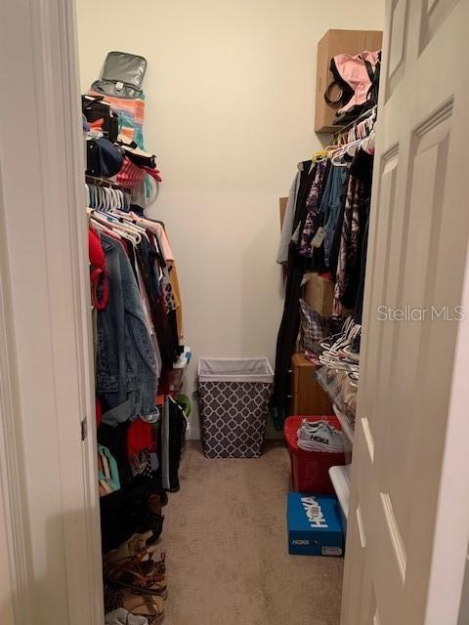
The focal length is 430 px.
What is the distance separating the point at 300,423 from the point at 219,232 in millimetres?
1281

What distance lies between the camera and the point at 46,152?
883 mm

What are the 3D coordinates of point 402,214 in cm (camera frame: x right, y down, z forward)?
(30, -18, 77)

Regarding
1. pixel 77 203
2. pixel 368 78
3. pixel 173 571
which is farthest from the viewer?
pixel 368 78

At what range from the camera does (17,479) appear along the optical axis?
0.97 meters

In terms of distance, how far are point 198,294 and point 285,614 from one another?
1.80m

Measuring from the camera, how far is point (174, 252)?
278 centimetres

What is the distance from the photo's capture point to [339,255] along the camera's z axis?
194cm

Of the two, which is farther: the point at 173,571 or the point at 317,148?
the point at 317,148

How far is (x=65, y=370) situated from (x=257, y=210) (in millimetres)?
1999

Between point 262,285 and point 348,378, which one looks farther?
point 262,285

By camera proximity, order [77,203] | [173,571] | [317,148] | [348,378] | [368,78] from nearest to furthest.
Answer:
[77,203] → [348,378] → [173,571] → [368,78] → [317,148]

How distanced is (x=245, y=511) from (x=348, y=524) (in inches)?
46.5

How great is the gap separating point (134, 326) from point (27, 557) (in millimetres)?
834

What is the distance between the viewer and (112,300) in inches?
62.9

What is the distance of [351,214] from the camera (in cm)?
180

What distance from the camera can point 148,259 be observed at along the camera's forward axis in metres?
1.93

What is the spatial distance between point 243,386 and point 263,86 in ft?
6.02

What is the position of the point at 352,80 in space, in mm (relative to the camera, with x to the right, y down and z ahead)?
(642, -1265, 2332)

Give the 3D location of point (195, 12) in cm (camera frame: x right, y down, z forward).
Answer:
(-22, -174, 248)

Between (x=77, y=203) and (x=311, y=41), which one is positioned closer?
(x=77, y=203)

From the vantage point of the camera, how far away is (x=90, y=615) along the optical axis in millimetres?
1170

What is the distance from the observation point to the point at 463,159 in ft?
1.55
